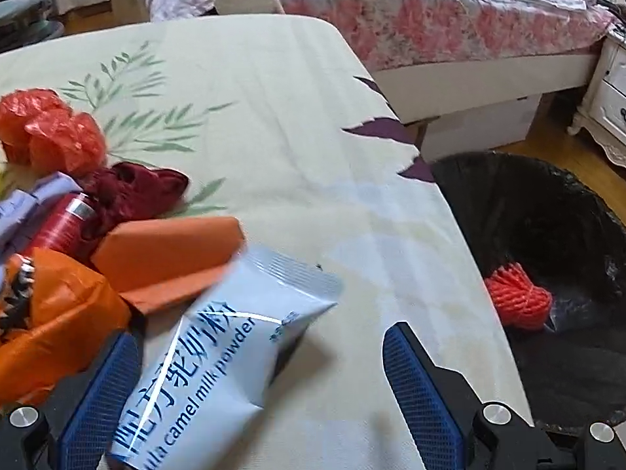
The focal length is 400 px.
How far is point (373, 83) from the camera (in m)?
0.283
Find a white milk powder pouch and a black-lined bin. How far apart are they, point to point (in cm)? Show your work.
White milk powder pouch: at (215, 368), depth ≈ 11.0 cm
Black-lined bin: at (575, 276), depth ≈ 31.5 cm
Difference across the image ≈ 33.5 cm
Depth difference = 31.5 − 11.0 = 20.5 cm
Distance = √(difference across the image² + depth difference²) = √(33.5² + 20.5²) = 39.3 cm
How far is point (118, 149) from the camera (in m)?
0.217
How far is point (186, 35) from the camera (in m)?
0.337
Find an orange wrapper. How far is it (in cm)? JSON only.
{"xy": [44, 325], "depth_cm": 10.4}
